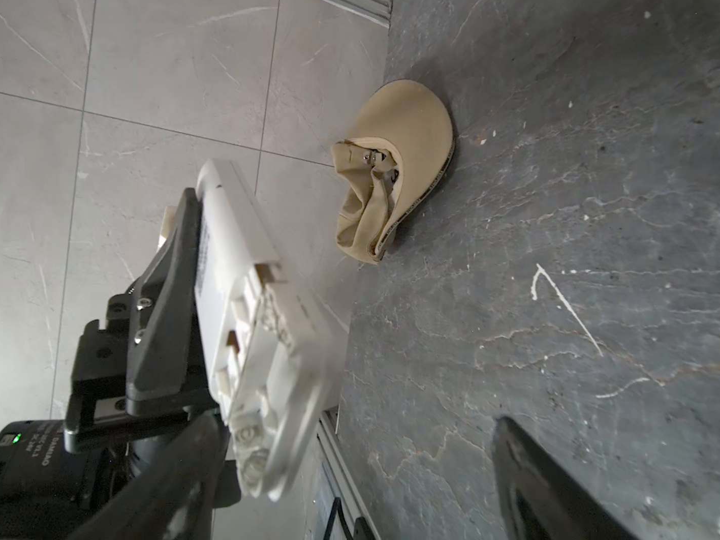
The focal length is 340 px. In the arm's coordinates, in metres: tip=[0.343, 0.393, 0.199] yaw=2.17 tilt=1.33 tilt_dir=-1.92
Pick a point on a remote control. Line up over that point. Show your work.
Remote control: at (253, 310)
Where the gripper would land: (713, 420)
Gap right in the picture ~ 0.012 m, after correcting for the viewing angle (in raw pixels, the point is left of the landing spot)
Gap up in the picture ~ 0.026 m
Picture right, in the arm's axes = (cos(yaw), sin(yaw)) = (cos(2.17), sin(2.17)) = (-0.564, 0.826)
Picture up, in the arm's axes = (-sin(yaw), cos(yaw)) = (-0.826, -0.564)
Move = gap right * picture right + gap up * picture up = 0.012 * (-0.564, 0.826) + 0.026 * (-0.826, -0.564) = (-0.028, -0.005) m
Goal = tip + move = (0.343, 0.393) + (-0.028, -0.005) = (0.315, 0.388) m
Length of the move = sqrt((-0.028)**2 + (-0.005)**2) = 0.028 m
Already lined up (within 0.02 m)? 0.028 >= 0.02, so no
